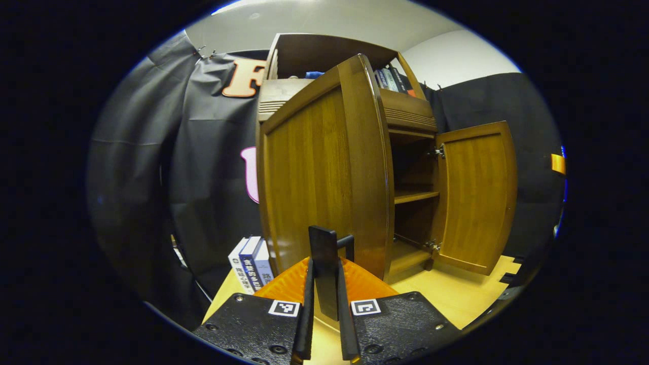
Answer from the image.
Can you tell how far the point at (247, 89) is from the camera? 57.2 cm
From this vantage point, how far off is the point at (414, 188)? 53.9 cm
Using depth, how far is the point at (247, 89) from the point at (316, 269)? 81.5 cm
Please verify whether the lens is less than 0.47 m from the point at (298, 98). yes
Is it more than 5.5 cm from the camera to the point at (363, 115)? yes
